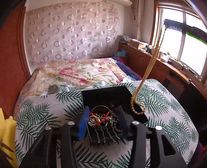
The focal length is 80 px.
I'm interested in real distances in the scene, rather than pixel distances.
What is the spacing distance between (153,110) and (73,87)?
65.1 cm

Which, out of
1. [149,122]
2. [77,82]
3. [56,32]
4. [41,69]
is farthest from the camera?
[56,32]

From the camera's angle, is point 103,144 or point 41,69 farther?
point 41,69

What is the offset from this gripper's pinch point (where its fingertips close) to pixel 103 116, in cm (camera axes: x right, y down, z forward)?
(0.0, 3.5, 5.8)

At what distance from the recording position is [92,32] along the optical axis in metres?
1.521

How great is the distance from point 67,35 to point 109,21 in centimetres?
106.2

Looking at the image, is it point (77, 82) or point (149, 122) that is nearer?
point (149, 122)

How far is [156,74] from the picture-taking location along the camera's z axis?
115.3 centimetres

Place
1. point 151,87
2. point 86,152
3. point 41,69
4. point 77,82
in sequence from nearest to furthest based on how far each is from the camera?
point 86,152
point 151,87
point 77,82
point 41,69

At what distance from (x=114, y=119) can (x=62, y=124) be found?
0.136m

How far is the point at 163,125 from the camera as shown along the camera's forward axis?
18.3cm

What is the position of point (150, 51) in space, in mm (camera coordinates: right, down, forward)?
(1048, -823, 1402)

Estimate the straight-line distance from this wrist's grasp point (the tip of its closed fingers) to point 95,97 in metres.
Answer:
0.084

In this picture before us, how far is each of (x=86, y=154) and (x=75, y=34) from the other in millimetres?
1959

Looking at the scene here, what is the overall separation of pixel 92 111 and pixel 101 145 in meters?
0.090

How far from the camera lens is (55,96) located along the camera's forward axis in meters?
0.241

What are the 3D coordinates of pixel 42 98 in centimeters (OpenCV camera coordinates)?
(-22.3, 3.7, 22.6)

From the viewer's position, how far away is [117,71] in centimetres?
103.5

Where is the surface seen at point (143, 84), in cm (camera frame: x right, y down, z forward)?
(18.8, -1.6, 34.2)

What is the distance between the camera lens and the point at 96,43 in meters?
1.735

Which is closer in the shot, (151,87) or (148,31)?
(151,87)

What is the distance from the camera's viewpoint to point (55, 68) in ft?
3.190

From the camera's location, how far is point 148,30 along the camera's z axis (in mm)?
1320

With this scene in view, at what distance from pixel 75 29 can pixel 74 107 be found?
6.022 ft

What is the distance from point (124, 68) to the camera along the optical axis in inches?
44.30

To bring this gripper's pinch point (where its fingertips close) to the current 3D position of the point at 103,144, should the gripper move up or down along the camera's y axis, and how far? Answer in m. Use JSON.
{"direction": "down", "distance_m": 0.095}

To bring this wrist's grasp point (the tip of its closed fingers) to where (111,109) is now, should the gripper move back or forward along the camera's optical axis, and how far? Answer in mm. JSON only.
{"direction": "forward", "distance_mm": 73}
